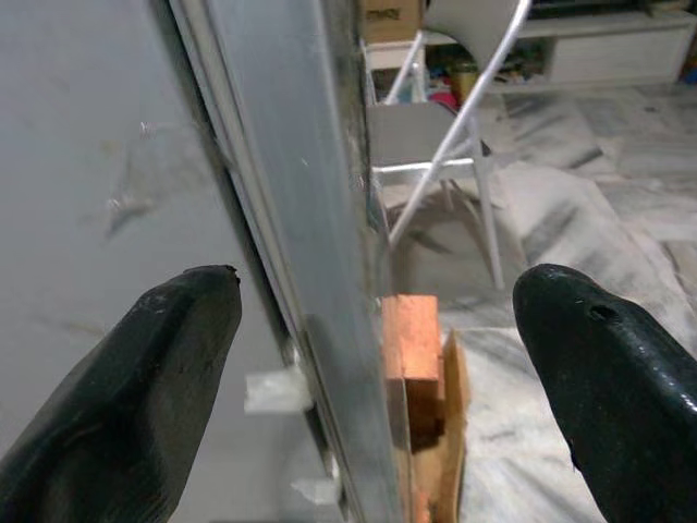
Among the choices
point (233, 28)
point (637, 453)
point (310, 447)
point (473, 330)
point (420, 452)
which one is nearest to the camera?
point (637, 453)

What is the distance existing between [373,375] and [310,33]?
0.143 m

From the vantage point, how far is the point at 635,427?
63 millimetres

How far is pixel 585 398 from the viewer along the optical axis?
74 millimetres

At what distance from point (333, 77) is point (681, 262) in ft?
4.257

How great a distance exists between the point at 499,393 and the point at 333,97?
90.2cm

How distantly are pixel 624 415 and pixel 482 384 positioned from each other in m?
0.923

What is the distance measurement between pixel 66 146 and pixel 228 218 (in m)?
0.047

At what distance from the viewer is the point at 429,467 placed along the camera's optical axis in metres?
0.809

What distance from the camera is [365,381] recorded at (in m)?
0.203

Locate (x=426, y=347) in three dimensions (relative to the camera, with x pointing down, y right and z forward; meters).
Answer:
(0.155, 0.129, 0.799)

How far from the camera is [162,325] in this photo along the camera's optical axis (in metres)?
0.069

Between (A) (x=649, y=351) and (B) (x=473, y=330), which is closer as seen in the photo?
(A) (x=649, y=351)

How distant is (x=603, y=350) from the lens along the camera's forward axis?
0.069 metres

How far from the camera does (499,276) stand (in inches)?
42.17

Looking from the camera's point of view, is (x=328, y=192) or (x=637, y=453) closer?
(x=637, y=453)

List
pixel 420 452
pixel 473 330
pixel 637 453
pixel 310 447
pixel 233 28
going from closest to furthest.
pixel 637 453 < pixel 233 28 < pixel 310 447 < pixel 420 452 < pixel 473 330

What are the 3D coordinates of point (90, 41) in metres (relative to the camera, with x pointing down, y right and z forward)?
(-0.052, -0.063, 0.106)

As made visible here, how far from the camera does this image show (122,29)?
0.103 meters

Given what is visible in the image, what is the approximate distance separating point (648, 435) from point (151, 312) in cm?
7.6

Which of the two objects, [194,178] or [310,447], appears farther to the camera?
[310,447]

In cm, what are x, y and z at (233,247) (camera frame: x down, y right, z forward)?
(-0.4, -3.9, 14.4)

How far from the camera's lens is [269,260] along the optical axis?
15.3cm
